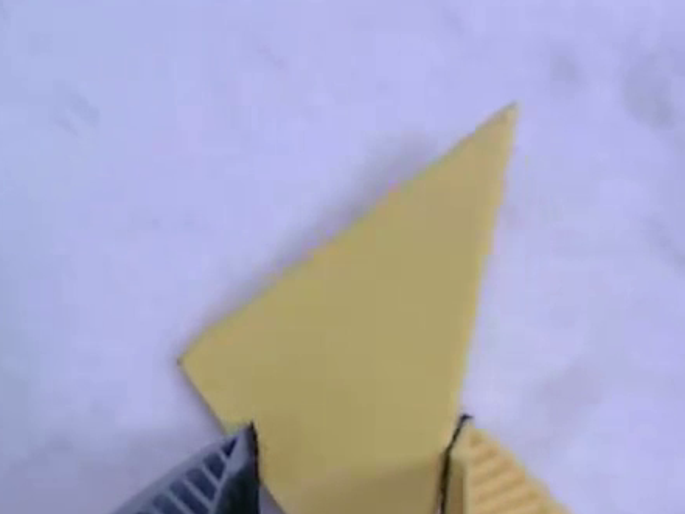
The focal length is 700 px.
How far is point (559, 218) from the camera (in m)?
0.128
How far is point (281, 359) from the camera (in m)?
0.127
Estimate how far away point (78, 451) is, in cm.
14.1
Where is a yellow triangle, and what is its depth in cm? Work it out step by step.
Location: (344, 361)
Edges: (205, 332), (460, 386)
Apparent span = sqrt((460 - 205)**2 + (386 - 332)**2) = 261 px
True span ~ 4.8 cm
Depth = focal length * true span / apparent span = 700 * 4.8 / 261 = 12.9 cm
